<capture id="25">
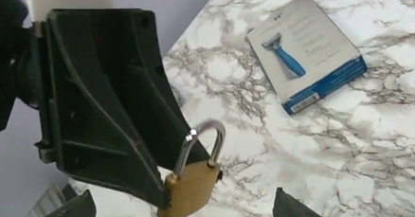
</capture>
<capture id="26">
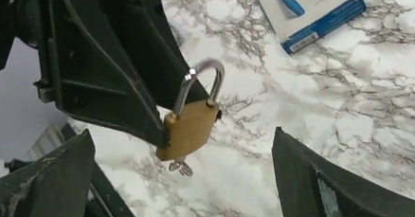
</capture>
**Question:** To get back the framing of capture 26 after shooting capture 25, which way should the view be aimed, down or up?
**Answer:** down

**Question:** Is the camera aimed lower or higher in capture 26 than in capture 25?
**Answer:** lower

